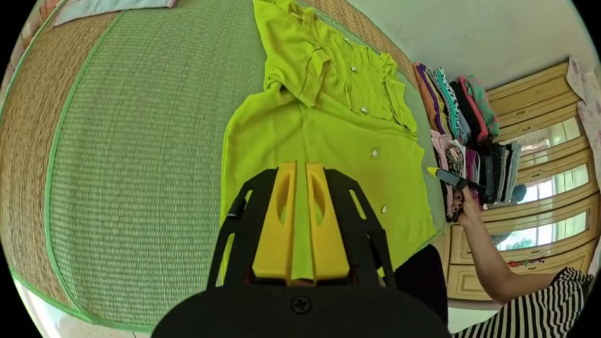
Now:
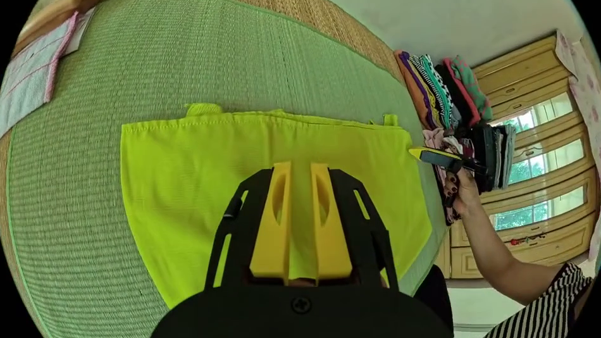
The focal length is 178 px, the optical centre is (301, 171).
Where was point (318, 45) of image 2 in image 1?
[347, 39]
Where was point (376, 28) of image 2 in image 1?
[398, 41]
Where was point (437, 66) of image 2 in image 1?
[452, 82]
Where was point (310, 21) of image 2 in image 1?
[344, 23]
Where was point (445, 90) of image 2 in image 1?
[454, 99]
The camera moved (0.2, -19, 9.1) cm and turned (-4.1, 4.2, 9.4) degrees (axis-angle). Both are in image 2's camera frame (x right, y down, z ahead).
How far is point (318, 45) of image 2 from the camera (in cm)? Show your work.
In image 1: (347, 39)
Lens distortion: too large to triangulate
Depth by eye ≈ 39.6 cm
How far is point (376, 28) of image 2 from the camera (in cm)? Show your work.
In image 1: (398, 41)
Lens distortion: too large to triangulate
Depth by eye ≈ 71.0 cm
